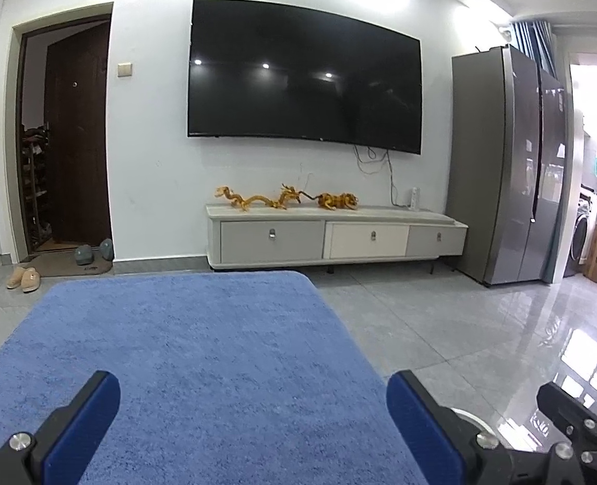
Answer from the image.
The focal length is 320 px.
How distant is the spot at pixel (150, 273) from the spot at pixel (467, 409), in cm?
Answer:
181.8 centimeters.
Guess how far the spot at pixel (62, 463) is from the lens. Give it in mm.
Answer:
53 millimeters.
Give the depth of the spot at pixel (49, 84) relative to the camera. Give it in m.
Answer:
1.917 meters.
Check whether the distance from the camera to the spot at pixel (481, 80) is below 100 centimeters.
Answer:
No.
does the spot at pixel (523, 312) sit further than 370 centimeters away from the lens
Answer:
No.
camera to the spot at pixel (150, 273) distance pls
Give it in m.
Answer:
1.818 meters.
